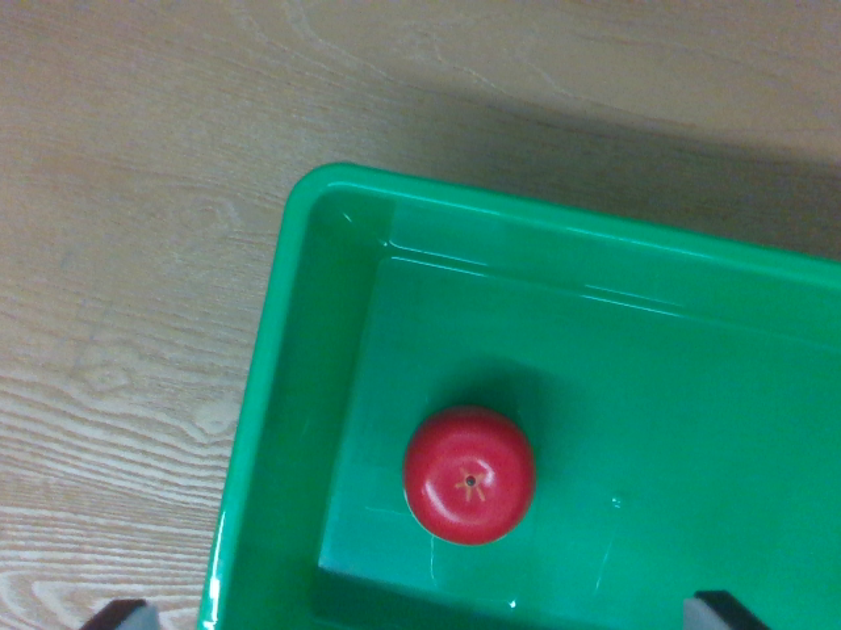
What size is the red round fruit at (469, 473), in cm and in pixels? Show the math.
Actual size ≈ 7.2 cm
Endpoints: (469, 407), (469, 544)
Size in the image = 544 - 407 = 137 px
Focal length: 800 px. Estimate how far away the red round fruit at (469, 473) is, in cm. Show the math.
Distance = focal length · actual size / size in the image = 800 · 7.2 / 137 = 42.0 cm
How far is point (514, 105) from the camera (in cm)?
48.4
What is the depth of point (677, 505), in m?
0.485
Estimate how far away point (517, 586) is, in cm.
49.3
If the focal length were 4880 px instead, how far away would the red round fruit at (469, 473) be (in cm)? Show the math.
Distance = focal length · actual size / size in the image = 4880 · 7.2 / 137 = 256.5 cm
